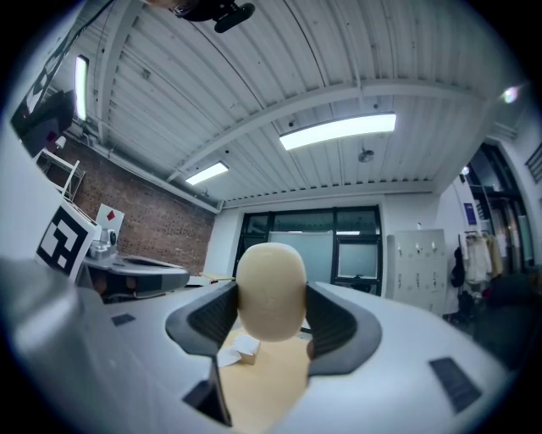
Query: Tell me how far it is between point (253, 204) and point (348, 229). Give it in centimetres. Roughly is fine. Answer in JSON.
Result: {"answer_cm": 235}
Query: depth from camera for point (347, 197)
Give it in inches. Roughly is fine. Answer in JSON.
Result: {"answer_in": 90}
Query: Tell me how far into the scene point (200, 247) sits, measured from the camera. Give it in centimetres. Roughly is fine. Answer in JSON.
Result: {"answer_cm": 356}
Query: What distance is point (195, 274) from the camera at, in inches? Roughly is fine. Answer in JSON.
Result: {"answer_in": 131}
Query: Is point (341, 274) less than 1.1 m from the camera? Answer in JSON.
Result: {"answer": false}
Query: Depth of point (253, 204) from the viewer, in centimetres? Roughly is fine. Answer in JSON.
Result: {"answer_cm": 334}
